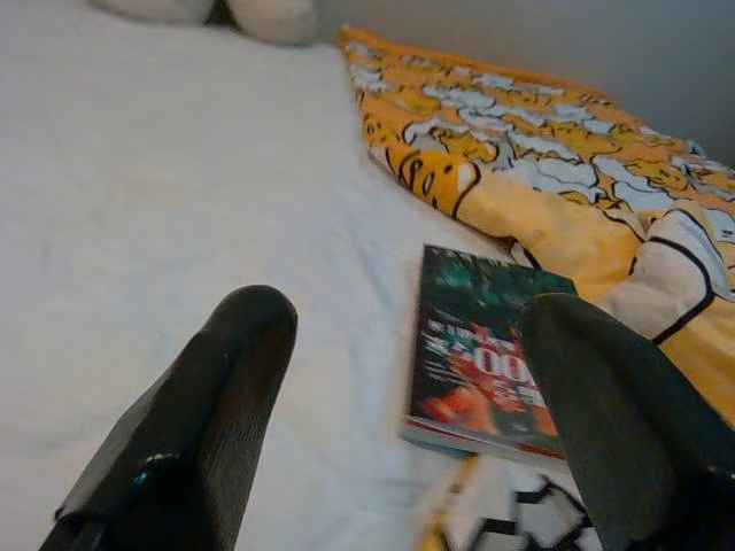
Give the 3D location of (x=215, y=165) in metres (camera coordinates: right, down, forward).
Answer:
(-0.167, -0.118, 0.498)

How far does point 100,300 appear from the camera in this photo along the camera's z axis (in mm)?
310

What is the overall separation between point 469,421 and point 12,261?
0.322 m

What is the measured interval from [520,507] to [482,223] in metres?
0.292

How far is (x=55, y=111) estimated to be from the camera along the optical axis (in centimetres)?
52.4

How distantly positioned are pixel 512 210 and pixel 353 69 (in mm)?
591

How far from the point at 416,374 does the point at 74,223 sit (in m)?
0.294

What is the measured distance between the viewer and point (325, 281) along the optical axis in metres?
0.375

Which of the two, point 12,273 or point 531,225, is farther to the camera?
point 531,225

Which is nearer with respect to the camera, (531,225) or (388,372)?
(388,372)

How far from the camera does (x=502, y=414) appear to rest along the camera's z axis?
27.9 cm

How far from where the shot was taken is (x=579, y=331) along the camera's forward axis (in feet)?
0.275

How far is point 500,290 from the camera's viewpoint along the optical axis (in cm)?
38.8

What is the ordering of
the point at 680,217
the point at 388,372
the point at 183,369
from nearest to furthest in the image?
the point at 183,369 → the point at 388,372 → the point at 680,217

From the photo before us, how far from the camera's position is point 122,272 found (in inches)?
13.21

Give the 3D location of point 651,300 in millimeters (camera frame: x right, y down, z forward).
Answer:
(214, 18, 356)

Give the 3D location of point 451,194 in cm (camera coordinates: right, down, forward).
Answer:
(8.5, -8.7, 49.7)

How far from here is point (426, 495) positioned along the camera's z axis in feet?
0.831

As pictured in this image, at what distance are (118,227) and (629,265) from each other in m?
0.443

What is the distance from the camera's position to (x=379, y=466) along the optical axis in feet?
0.851

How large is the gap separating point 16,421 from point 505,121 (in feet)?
2.708

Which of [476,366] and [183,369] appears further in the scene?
[476,366]

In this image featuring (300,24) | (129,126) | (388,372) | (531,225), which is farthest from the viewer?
(300,24)
